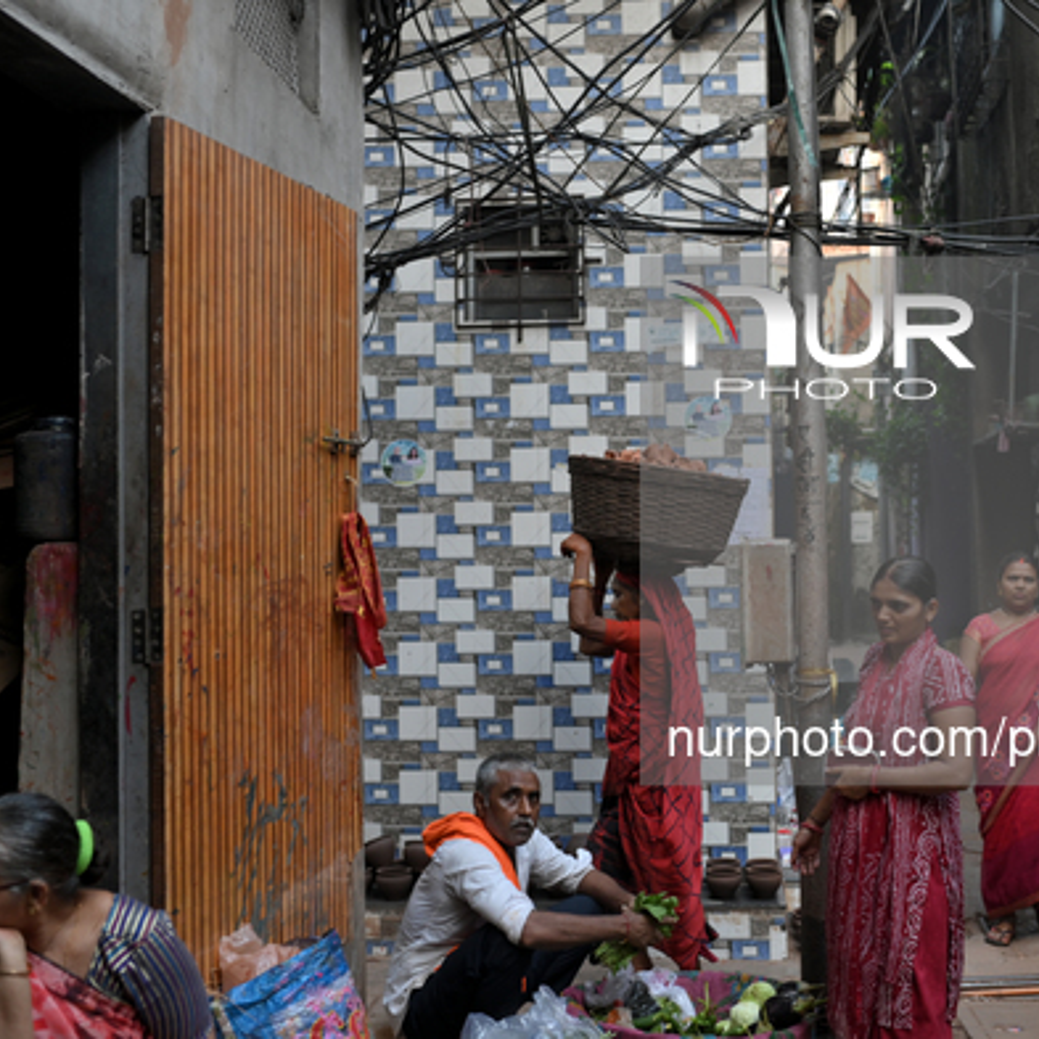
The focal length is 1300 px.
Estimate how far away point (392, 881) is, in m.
7.07
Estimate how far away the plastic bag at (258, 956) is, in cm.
373.2
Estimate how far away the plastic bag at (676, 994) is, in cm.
508.2
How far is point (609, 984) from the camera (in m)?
5.02
